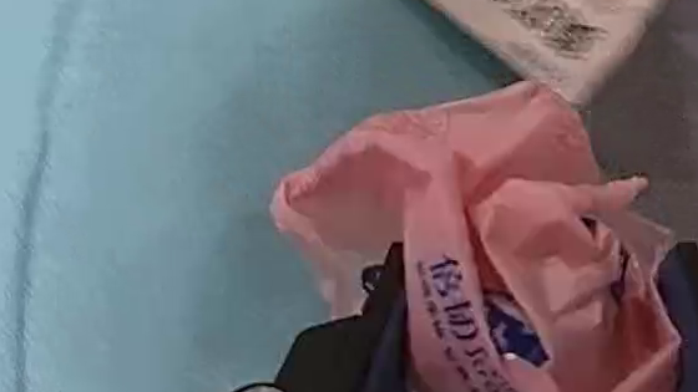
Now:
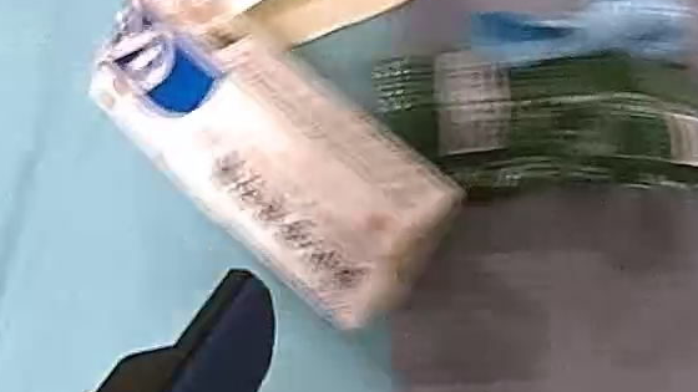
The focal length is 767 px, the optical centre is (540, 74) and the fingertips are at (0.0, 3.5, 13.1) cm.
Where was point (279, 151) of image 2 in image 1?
out of view
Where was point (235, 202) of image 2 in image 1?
out of view
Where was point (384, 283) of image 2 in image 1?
[618, 46]
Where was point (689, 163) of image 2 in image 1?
out of view
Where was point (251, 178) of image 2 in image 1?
out of view
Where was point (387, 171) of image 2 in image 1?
out of view
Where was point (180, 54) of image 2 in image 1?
out of view
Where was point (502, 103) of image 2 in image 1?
out of view
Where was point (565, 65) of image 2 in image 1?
out of view
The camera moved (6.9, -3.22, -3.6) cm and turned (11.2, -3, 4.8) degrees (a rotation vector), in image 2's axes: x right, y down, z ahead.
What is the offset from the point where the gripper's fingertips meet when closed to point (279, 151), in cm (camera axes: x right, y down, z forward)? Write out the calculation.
Same point in image 1: out of view, so can't triangulate
Depth ~ 21.3 cm
Right of the camera ~ -7.6 cm
Down from the camera ~ 2.2 cm
From the fingertips = (right, down, depth) - fingertips = (-7.6, 2.2, 21.3) - (0.0, 3.5, 13.1) = (-7.6, -1.3, 8.2) cm
Between the fingers? no
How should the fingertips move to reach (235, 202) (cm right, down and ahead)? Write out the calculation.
Same point in image 1: out of view, so can't triangulate
Depth ~ 21.7 cm
Right of the camera ~ -9.2 cm
Down from the camera ~ 3.9 cm
From the fingertips = (right, down, depth) - fingertips = (-9.2, 3.9, 21.7) - (0.0, 3.5, 13.1) = (-9.2, 0.4, 8.6) cm
Between the fingers? no
